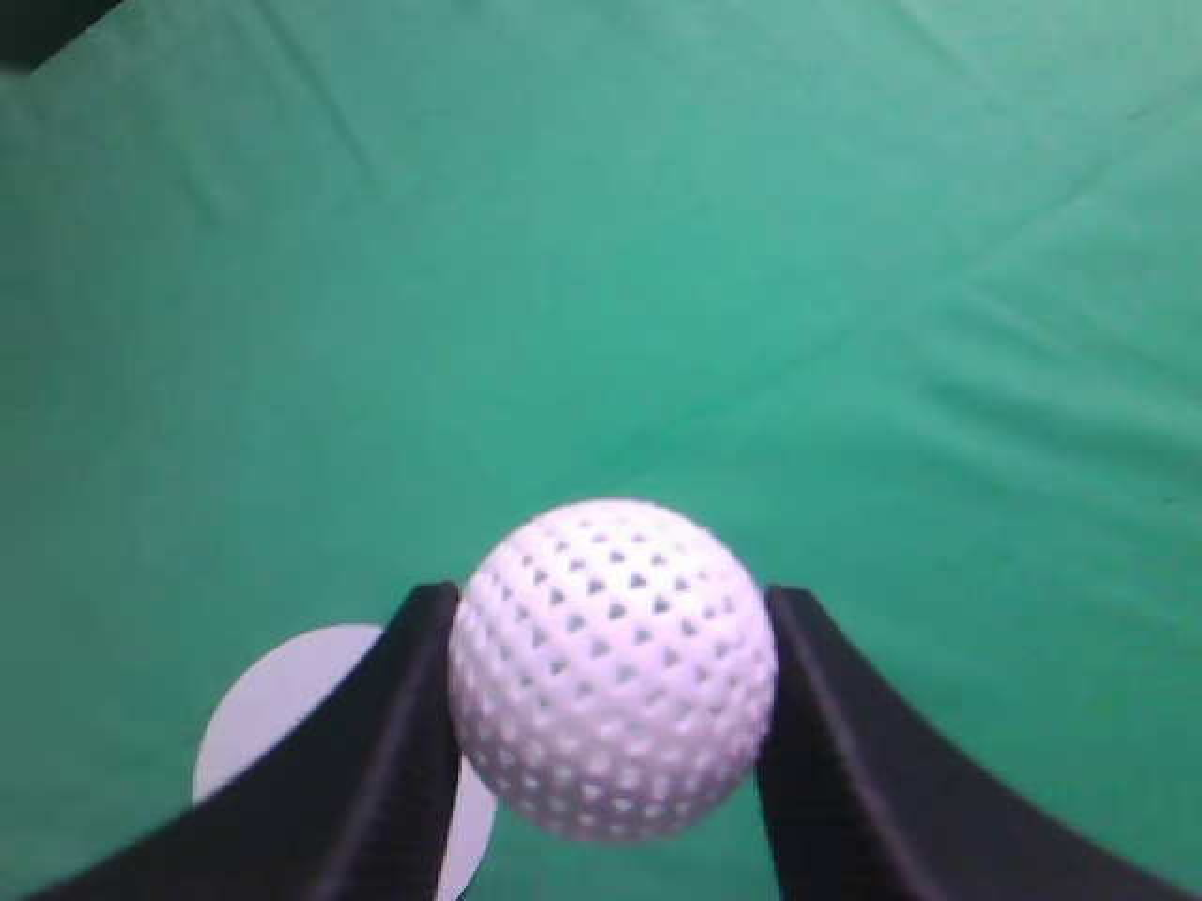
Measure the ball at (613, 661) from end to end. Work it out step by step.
Real size ≈ 3.6 cm
Opposite edges: (613, 500), (613, 841)
Size in pixels = 841 - 500 = 341 px
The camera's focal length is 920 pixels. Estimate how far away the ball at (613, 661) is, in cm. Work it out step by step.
Distance from the camera = focal length * real size / size in pixels = 920 * 3.6 / 341 = 9.7 cm
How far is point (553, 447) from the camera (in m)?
0.368
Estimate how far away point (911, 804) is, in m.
0.073
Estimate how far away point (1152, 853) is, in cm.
28.1
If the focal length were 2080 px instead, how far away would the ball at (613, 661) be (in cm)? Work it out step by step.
Distance from the camera = focal length * real size / size in pixels = 2080 * 3.6 / 341 = 22.0 cm
